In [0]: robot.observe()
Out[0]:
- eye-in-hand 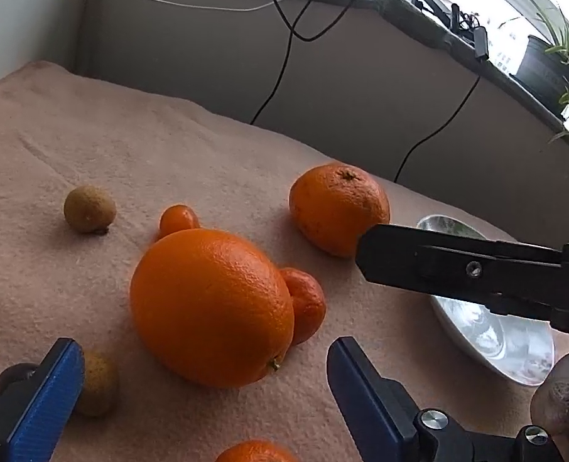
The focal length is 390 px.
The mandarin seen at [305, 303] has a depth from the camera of 19.3 centimetres.
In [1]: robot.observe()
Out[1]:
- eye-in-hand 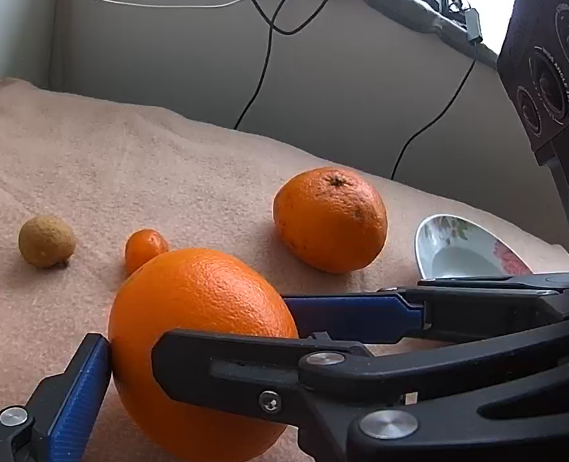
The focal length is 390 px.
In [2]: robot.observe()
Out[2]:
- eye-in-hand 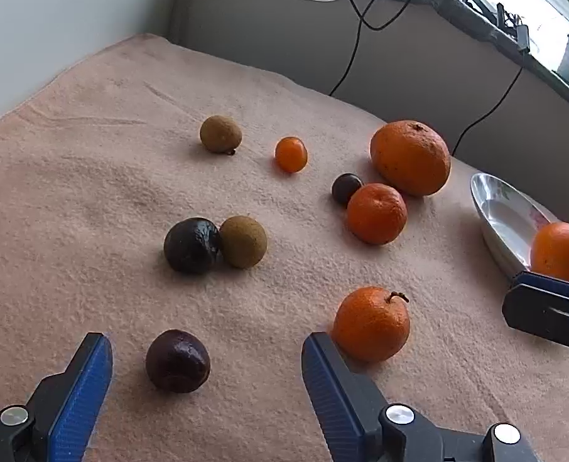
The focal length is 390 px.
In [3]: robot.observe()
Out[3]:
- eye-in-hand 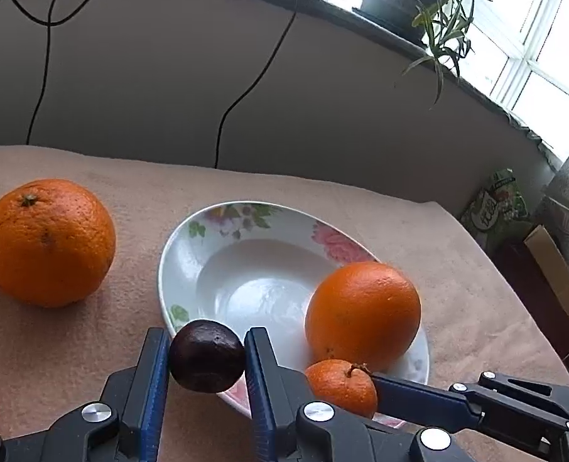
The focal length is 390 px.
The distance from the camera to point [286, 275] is 27.1 centimetres.
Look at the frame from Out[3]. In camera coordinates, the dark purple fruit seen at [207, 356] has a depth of 10.6 centimetres.
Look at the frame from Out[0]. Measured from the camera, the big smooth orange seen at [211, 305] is 13.6 centimetres away.
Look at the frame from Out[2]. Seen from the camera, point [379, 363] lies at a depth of 18.3 centimetres.
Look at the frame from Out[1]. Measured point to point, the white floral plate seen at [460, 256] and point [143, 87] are 40.9 centimetres apart.
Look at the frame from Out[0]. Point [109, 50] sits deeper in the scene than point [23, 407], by 37.8 centimetres.
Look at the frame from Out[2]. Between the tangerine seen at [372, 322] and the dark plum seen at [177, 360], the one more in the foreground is the dark plum.
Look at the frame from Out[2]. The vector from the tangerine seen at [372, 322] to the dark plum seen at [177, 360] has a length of 8.7 centimetres.
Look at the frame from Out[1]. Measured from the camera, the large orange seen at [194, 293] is 10.9 centimetres away.
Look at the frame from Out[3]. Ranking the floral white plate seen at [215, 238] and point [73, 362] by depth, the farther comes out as the floral white plate seen at [215, 238].
